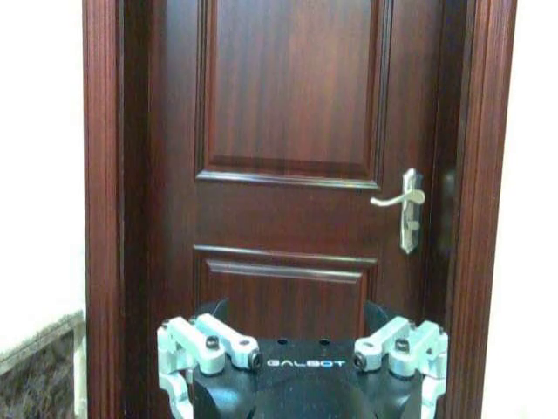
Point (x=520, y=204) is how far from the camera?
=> Estimated at 53 centimetres.
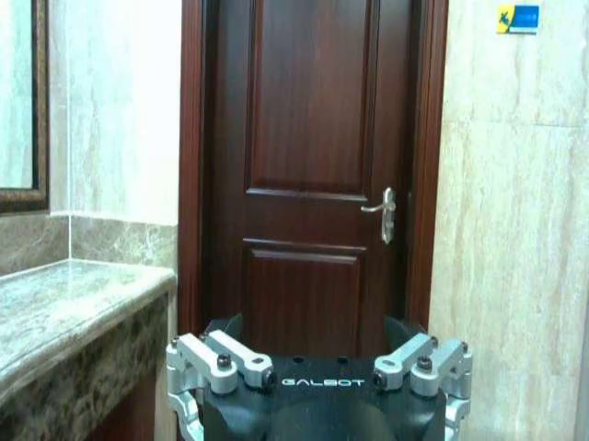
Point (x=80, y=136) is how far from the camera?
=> Estimated at 96 centimetres.
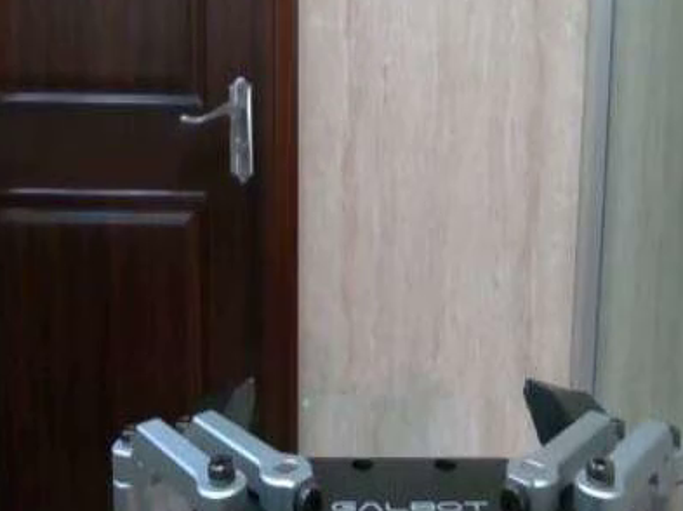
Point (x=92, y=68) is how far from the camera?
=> Estimated at 103 centimetres.
